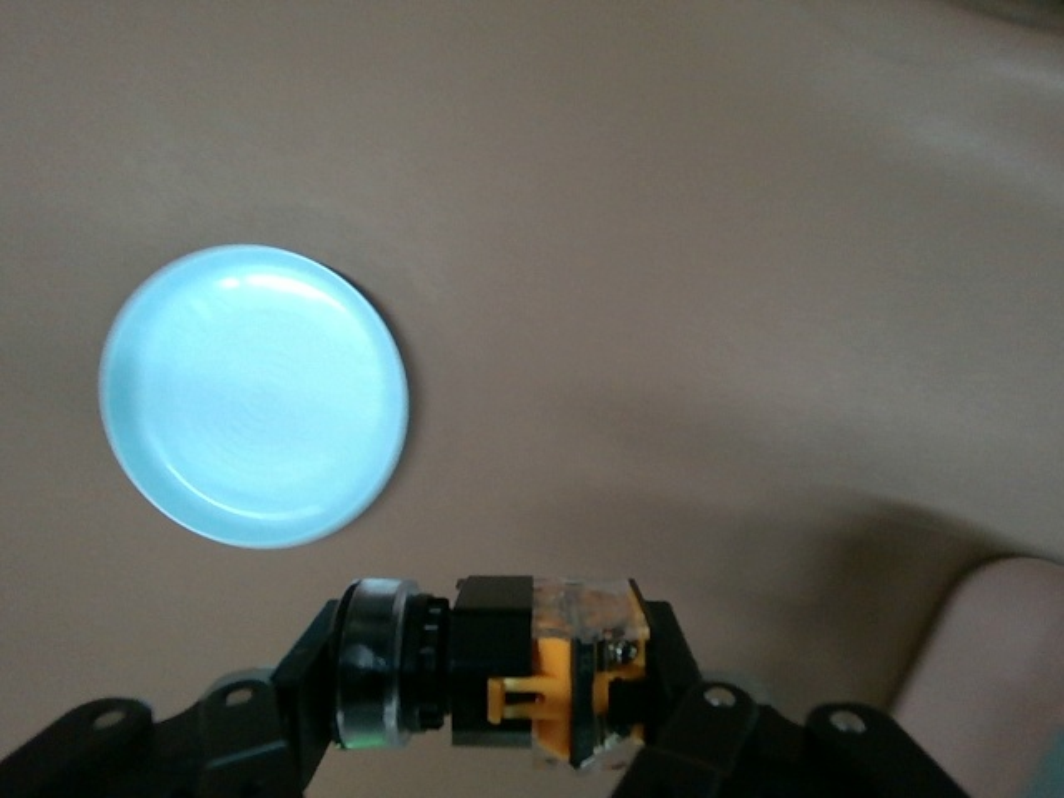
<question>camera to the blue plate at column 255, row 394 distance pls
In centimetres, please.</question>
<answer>40.2</answer>
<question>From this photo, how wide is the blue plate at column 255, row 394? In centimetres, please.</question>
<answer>18.8</answer>
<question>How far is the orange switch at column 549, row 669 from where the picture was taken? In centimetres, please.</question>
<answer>12.6</answer>
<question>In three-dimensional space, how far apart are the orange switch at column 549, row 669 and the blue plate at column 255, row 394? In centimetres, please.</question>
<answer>33.4</answer>
